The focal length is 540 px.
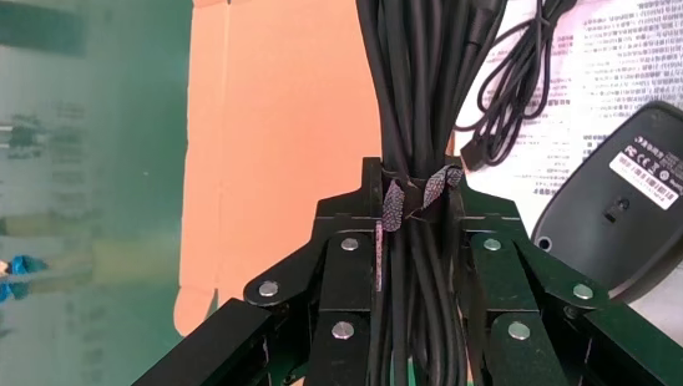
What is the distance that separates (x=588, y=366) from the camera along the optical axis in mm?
101

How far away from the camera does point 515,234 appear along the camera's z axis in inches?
5.07

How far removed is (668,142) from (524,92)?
0.076m

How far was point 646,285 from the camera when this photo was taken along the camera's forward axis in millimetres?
225

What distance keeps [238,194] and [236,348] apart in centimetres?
33.1

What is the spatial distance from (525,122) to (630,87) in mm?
55

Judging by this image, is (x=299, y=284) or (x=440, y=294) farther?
(x=440, y=294)

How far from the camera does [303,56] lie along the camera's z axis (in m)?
0.364

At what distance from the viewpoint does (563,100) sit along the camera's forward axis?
0.259 m

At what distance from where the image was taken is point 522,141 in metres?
0.278

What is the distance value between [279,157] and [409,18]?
0.846 feet

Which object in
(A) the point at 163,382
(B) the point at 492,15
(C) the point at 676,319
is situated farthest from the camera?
(C) the point at 676,319

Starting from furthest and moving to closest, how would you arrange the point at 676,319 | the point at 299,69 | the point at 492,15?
the point at 299,69 > the point at 676,319 > the point at 492,15

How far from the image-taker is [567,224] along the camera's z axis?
24.8 centimetres

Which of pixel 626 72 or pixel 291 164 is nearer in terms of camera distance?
pixel 626 72

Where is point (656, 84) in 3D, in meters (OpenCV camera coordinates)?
(0.140, -0.048, 0.228)

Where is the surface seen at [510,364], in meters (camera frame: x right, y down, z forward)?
(0.027, 0.027, 0.086)

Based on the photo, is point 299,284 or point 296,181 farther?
point 296,181

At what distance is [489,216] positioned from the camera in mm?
137

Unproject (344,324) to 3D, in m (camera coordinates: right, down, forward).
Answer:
(0.001, 0.023, 0.098)

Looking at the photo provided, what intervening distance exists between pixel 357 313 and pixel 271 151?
300 mm

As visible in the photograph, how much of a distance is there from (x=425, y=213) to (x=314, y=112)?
0.727 feet

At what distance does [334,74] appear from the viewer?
0.345m
